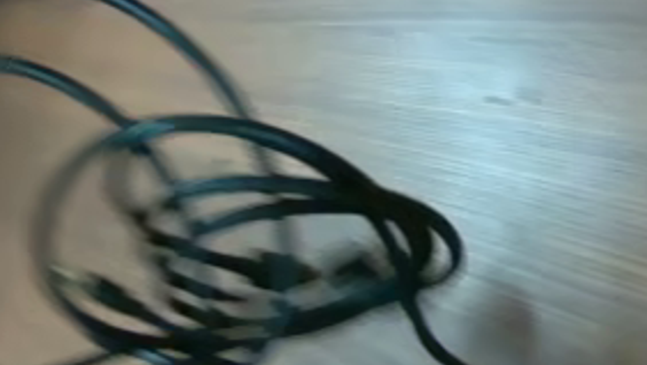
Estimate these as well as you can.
Estimate the camera's range to the spot at pixel x=455, y=177.
Options: 228 millimetres | 369 millimetres
369 millimetres
In this picture, how far from the camera is the spot at pixel x=404, y=315?
Options: 376 millimetres | 187 millimetres
376 millimetres
Compare the spot at pixel x=67, y=136 with the spot at pixel x=622, y=136: which one is closer to the camera?
Options: the spot at pixel x=67, y=136 | the spot at pixel x=622, y=136
the spot at pixel x=622, y=136
